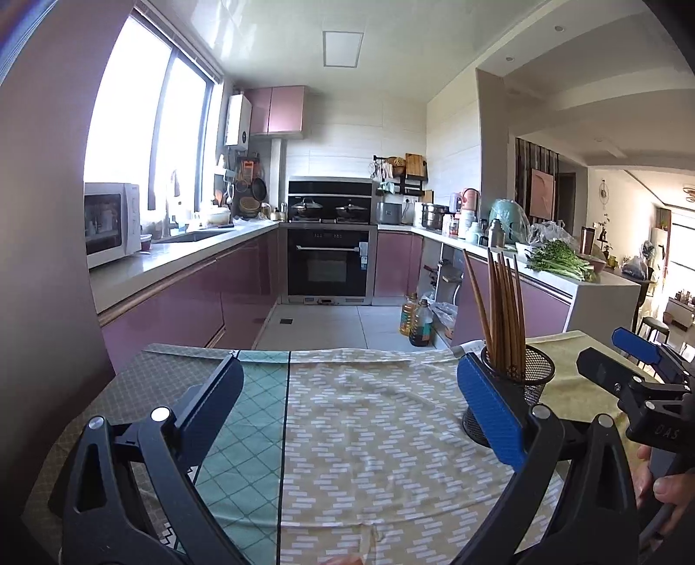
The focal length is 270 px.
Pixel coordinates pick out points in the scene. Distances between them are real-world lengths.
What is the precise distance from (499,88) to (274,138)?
2278mm

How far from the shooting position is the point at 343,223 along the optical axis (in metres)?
2.403

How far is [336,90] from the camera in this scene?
2.364m

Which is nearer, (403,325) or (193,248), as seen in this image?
(193,248)

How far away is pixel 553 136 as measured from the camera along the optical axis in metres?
2.503

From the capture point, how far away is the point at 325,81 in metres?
2.136

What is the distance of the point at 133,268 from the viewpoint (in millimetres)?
554

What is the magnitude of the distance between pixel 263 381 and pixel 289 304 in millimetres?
2273

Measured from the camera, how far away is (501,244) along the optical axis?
1340 mm

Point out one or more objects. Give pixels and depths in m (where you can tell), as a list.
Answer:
- mesh cup (532, 378)
- chopsticks (504, 312): 0.271 m

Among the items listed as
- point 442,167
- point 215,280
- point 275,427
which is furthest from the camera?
point 442,167

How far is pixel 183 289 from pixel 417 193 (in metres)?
2.670

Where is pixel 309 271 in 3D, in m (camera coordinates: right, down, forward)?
(-0.375, -0.087, 2.486)

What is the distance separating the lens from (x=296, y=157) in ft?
8.810

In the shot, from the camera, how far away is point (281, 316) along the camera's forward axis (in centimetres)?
228.4

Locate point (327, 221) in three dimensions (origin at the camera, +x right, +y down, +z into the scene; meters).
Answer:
(-0.209, -0.560, 2.454)

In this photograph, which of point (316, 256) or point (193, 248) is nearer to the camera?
point (193, 248)

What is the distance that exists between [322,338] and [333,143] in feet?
6.802
